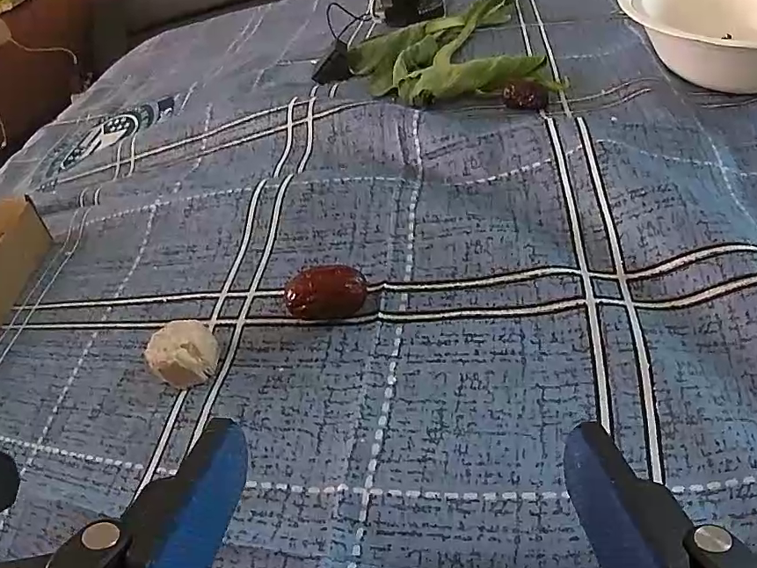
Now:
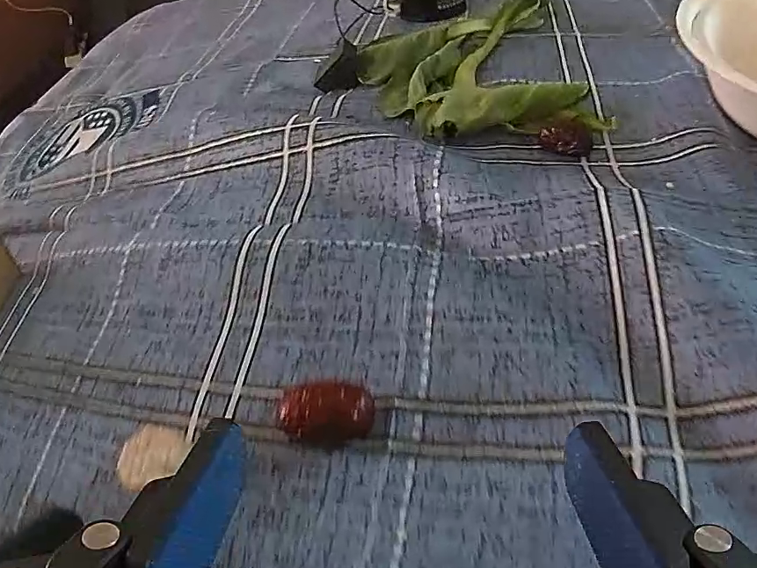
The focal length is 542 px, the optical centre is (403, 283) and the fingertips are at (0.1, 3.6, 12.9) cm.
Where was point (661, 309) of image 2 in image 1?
[605, 200]
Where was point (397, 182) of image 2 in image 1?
[384, 136]
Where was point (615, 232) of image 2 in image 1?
[563, 150]
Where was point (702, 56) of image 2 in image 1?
[642, 20]
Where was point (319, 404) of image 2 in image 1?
[319, 280]
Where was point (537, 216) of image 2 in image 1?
[499, 146]
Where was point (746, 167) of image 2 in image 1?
[687, 106]
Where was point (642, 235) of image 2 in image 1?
[585, 148]
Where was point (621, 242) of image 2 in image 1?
[568, 156]
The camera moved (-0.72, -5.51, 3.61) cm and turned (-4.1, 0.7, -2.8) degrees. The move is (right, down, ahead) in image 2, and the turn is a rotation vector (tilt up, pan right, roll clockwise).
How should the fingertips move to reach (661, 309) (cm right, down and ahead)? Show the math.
In image 1: (605, 200)
Lens distortion: significant, but it mostly cancels in the depth
With the camera's turn undone = (605, 200) rotated by (4.1, -0.7, 2.8) degrees = (605, 170)
Disparity in y = 170 − 309 = -139 px
Pixels from centre = 170 − 283 = -113 px
Depth = (focal length × move down − pixels from centre × move ahead) ÷ disparity = (542 × (-5.51) − (-113) × 3.61) ÷ (-139) = (-2986.42 − (-407.93)) ÷ (-139) = -2578.49 ÷ (-139) = 18.6 cm
Right of the camera ≈ 9.7 cm
Down from the camera ≈ 0.9 cm
From the fingertips = (right, down, depth) − fingertips = (9.7, 0.9, 18.6) − (0.1, 3.6, 12.9) = (9.6, -2.7, 5.7) cm
Would closing now pinch that exact spot? no
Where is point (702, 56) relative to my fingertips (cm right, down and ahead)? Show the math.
In image 1: (642, 20)
Lens distortion: too large to triangulate
Estimated depth ≈ 22.4 cm
Right of the camera ≈ 15.0 cm
Down from the camera ≈ -11.4 cm
From the fingertips = (right, down, depth) − fingertips = (15.0, -11.4, 22.4) − (0.1, 3.6, 12.9) = (14.9, -15.0, 9.5) cm
Would closing now pinch that exact spot? no
